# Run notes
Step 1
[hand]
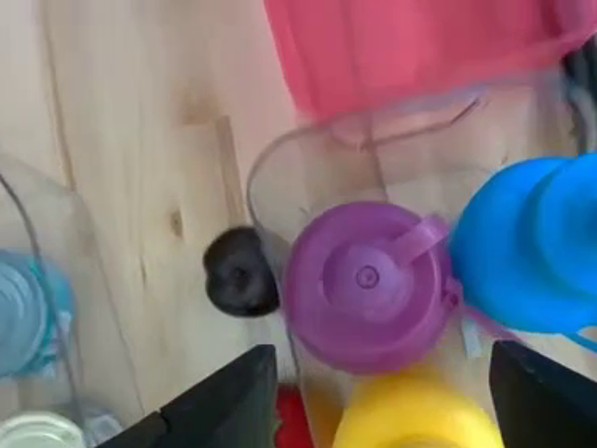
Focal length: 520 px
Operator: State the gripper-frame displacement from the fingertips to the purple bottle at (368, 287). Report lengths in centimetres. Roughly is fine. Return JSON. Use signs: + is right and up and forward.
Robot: {"right_cm": 0, "up_cm": 0, "forward_cm": 5}
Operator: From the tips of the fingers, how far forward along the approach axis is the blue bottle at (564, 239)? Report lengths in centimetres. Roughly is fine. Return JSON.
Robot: {"result_cm": 6}
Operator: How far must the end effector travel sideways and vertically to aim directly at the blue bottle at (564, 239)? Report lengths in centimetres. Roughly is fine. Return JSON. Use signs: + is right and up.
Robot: {"right_cm": 6, "up_cm": 1}
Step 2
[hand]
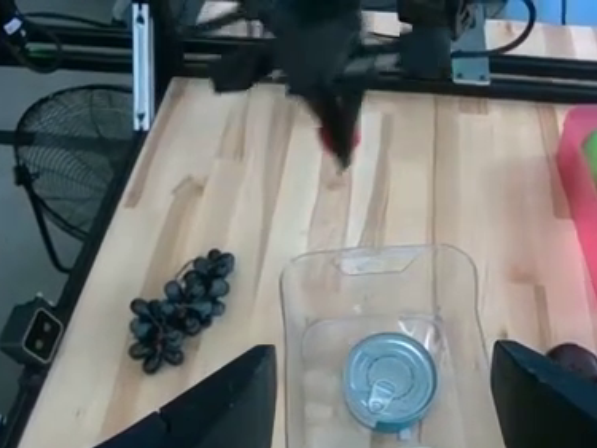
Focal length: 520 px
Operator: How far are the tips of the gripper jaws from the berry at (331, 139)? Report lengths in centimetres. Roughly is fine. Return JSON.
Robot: {"result_cm": 35}
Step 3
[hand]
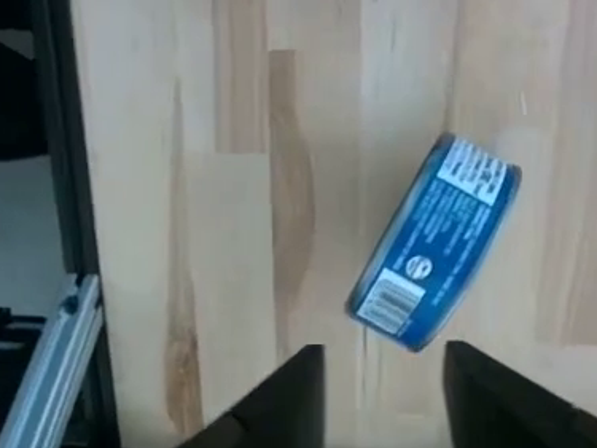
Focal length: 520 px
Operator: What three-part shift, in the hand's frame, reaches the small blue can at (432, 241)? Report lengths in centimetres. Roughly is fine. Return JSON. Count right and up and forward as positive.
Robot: {"right_cm": 2, "up_cm": 1, "forward_cm": 7}
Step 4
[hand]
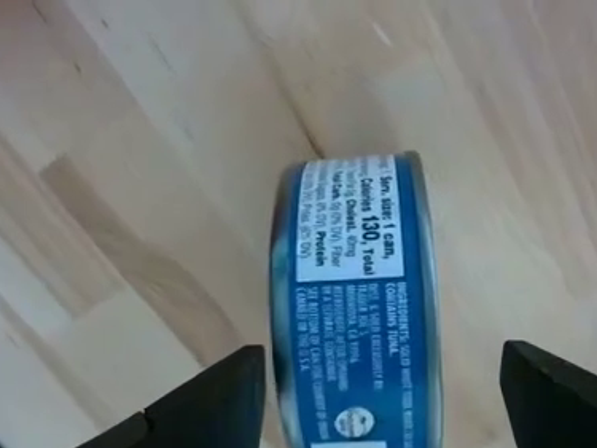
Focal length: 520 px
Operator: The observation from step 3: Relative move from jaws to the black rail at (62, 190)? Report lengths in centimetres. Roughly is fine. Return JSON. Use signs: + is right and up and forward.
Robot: {"right_cm": -16, "up_cm": 1, "forward_cm": 17}
